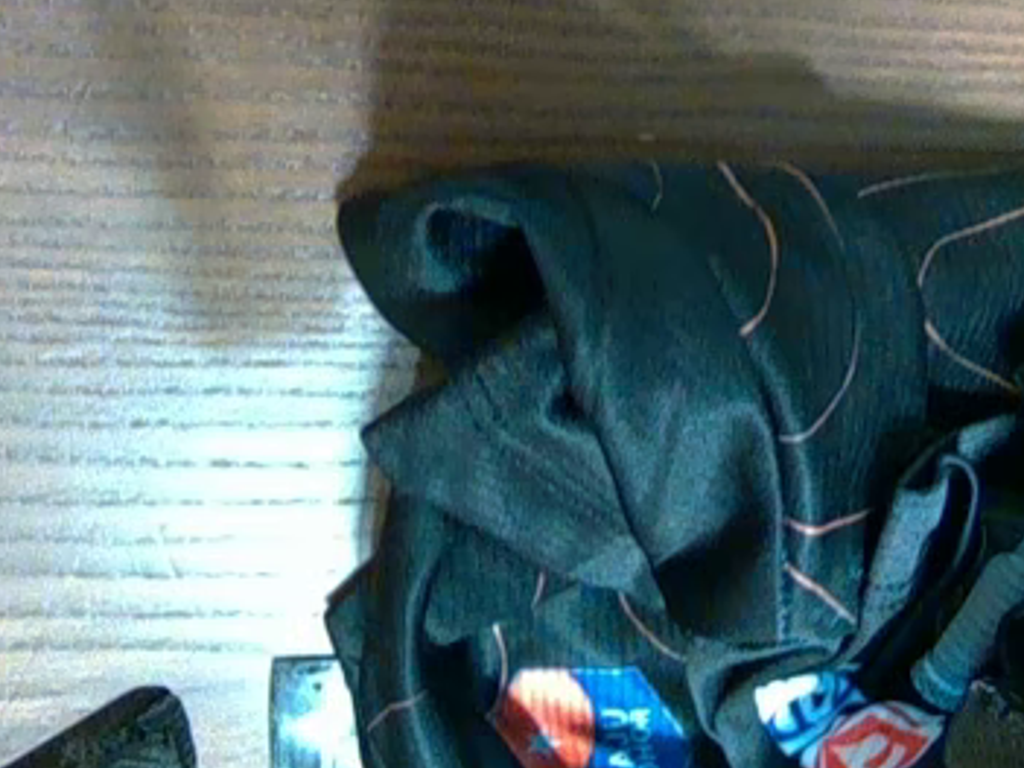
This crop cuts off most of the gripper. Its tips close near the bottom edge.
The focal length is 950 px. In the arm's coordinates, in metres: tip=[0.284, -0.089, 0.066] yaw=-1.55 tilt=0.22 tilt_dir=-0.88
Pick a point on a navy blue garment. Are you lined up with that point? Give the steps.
Navy blue garment: at (862, 442)
Spot straight below the gripper: (509, 524)
Gap right in the image ≈ 0.048 m
Gap up in the image ≈ 0.015 m
Image right, in the arm's axes = (cos(yaw), sin(yaw)) = (cos(-1.55), sin(-1.55)) = (0.021, -1.000)
Image up, in the arm's axes = (-sin(yaw), cos(yaw)) = (1.000, 0.021)
Move = gap right × image right + gap up × image up = 0.048 × (0.021, -1.000) + 0.015 × (1.000, 0.021) = (0.016, -0.048) m
New position = tip + move = (0.284, -0.089) + (0.016, -0.048) = (0.300, -0.137) m
Distance to move = √(0.016² + (-0.048)²) = 0.051 m
Lined up (within 0.02 m)? 0.051 ≥ 0.02, so no
